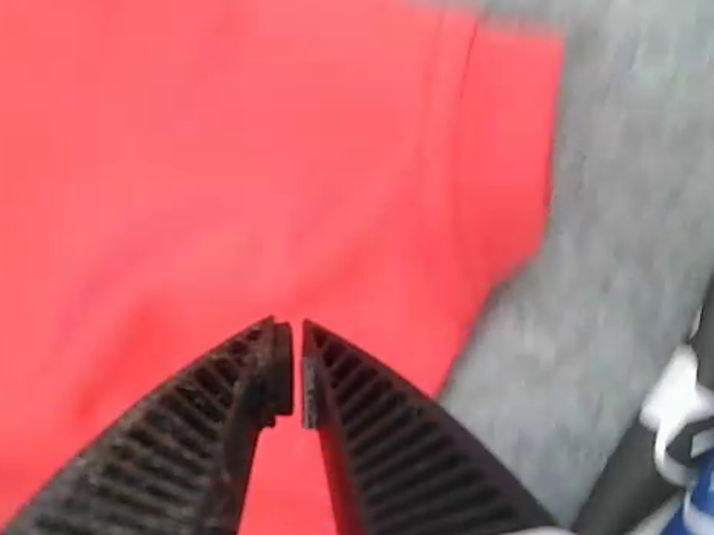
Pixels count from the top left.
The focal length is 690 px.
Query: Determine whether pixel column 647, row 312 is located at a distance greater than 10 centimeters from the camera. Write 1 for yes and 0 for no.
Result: 1
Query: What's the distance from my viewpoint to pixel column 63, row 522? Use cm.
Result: 8.3 centimeters.
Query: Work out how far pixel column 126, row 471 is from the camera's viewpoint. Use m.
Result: Roughly 0.092 meters from the viewpoint.
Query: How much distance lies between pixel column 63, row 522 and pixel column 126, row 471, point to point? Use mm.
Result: It comes to 10 millimeters.
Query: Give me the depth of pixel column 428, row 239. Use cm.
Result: Pixel column 428, row 239 sits about 19.1 centimeters away.
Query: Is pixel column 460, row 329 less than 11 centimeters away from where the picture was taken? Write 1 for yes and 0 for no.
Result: 0
